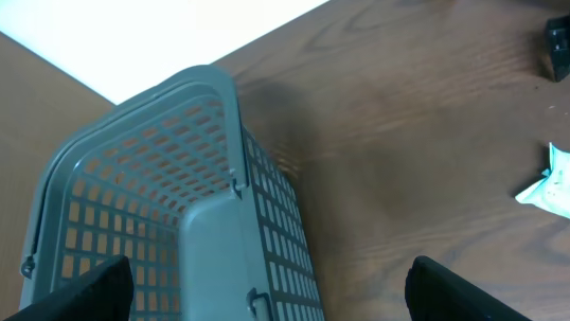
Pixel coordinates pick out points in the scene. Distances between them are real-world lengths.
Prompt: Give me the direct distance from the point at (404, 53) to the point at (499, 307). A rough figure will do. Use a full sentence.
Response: Going straight from the point at (404, 53) to the point at (499, 307) covers 60 cm.

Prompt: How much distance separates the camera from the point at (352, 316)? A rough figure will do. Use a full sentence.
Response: The point at (352, 316) lies at roughly 48 cm from the camera.

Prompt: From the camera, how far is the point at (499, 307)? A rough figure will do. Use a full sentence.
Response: Seen from the camera, the point at (499, 307) lies at a depth of 7 cm.

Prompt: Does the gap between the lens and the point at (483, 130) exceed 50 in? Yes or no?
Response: no

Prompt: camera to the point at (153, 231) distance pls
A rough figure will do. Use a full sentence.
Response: The range from the camera to the point at (153, 231) is 57 cm.

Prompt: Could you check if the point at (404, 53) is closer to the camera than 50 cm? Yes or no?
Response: no

